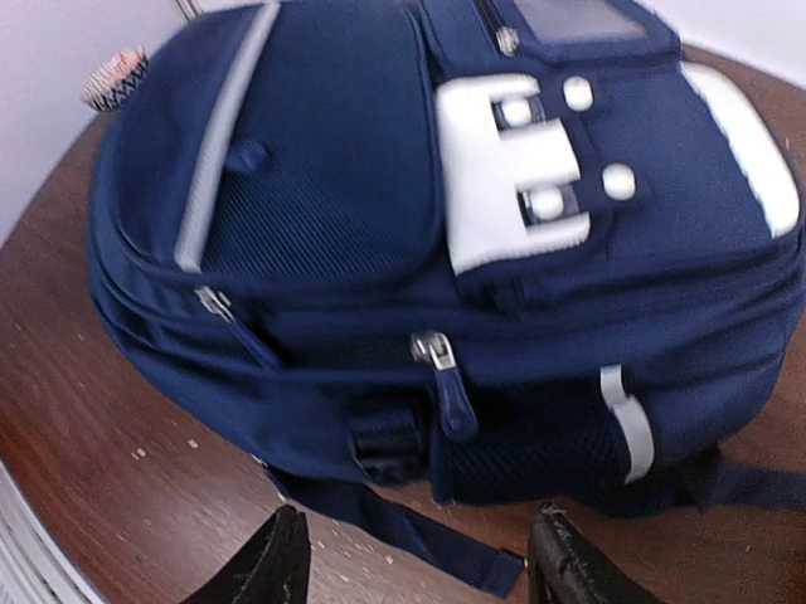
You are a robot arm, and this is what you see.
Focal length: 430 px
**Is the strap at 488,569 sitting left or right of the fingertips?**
right

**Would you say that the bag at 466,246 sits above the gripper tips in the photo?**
yes

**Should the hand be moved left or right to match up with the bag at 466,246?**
right

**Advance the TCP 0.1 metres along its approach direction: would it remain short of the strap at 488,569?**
no

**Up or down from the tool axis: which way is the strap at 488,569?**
down

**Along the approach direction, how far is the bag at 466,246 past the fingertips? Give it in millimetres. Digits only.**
105

